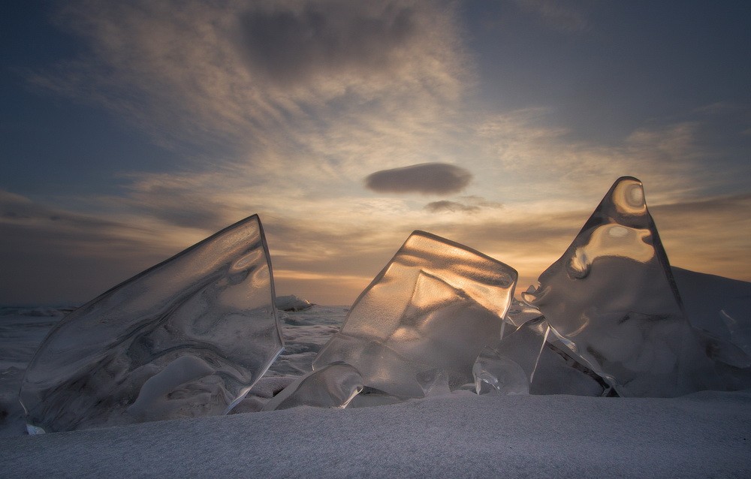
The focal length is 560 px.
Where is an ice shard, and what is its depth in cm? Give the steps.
Pixel: (161, 341)
Opposite edges: (26, 413), (272, 280)
Size in pixels = √((272 - 26)² + (413 - 280)²) = 280 px
Actual size ≈ 68.0 cm
Depth = focal length × actual size / size in pixels = 560 × 68.0 / 280 = 136.0 cm
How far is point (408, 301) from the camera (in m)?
1.637
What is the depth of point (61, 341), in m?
1.327
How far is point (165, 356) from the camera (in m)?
1.349
